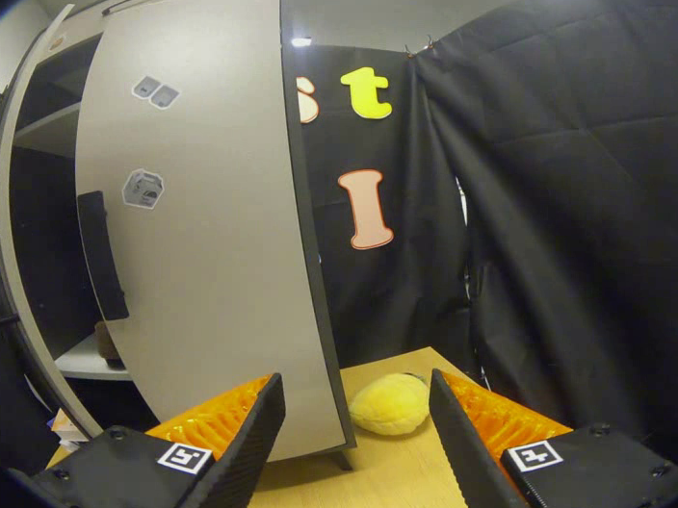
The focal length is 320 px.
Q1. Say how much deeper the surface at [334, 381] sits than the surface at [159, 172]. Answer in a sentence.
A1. The depth of the surface at [334, 381] exceeds that of the surface at [159, 172] by 111 millimetres.

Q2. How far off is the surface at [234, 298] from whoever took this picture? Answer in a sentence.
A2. Judging by eye, the surface at [234, 298] is 316 millimetres from the camera.

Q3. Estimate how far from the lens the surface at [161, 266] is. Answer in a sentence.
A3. The camera is separated from the surface at [161, 266] by 278 millimetres.

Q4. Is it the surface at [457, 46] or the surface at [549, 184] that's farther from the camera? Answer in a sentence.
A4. Of the surface at [457, 46] and the surface at [549, 184], the one with the larger depth is the surface at [457, 46].

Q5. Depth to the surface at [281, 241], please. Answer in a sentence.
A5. Judging by eye, the surface at [281, 241] is 331 millimetres from the camera.

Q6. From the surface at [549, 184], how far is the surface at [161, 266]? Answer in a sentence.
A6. The surface at [161, 266] lies at a distance from the surface at [549, 184] of about 904 millimetres.

